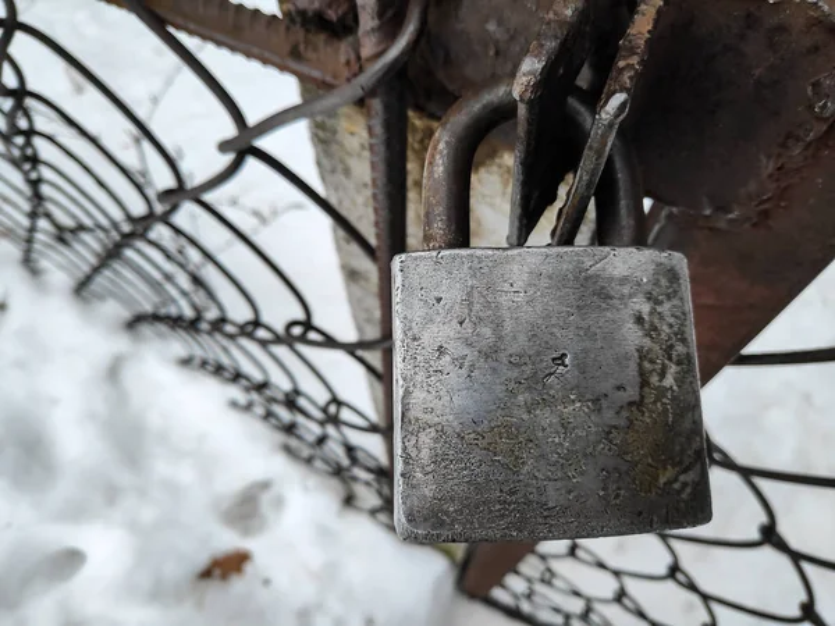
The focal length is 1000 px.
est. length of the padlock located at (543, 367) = 0.080 m
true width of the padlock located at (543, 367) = 0.054 m
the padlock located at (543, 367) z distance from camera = 0.176 m
